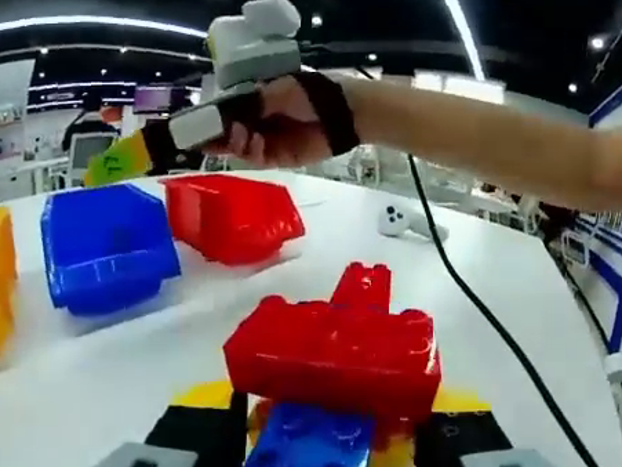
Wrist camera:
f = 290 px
nearer to lens (point [126, 281] / the white table @ [94, 372]) = the white table @ [94, 372]
point [93, 358] distance to camera = 139 mm
lens-to-blue studded block @ [305, 466] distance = 65 mm
